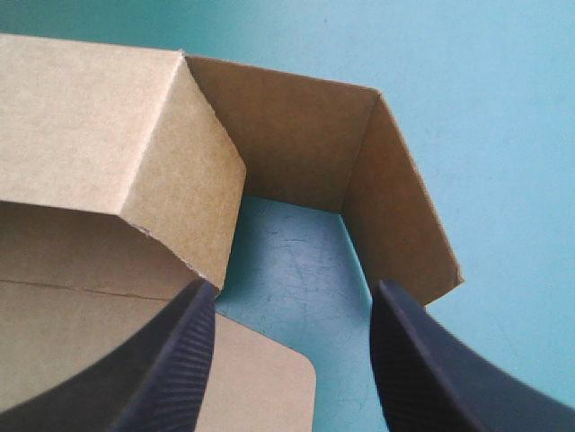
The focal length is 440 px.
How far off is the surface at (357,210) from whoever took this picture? ~34.3 centimetres.
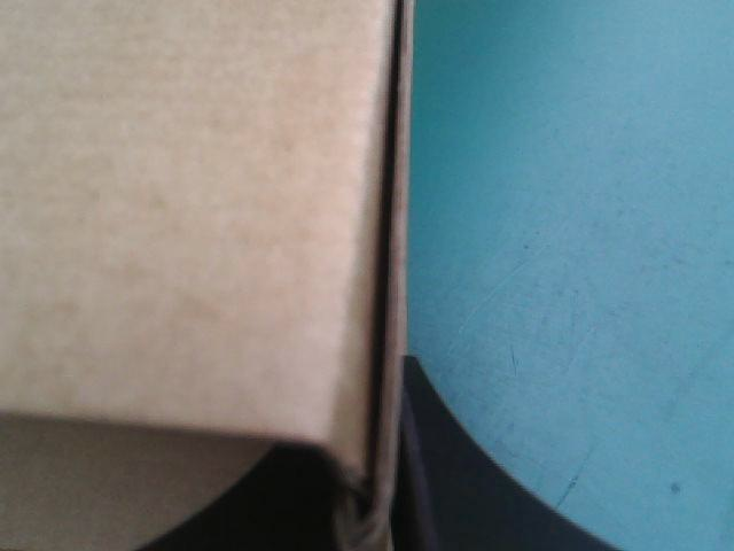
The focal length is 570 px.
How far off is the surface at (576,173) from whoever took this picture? ~28.9 centimetres.
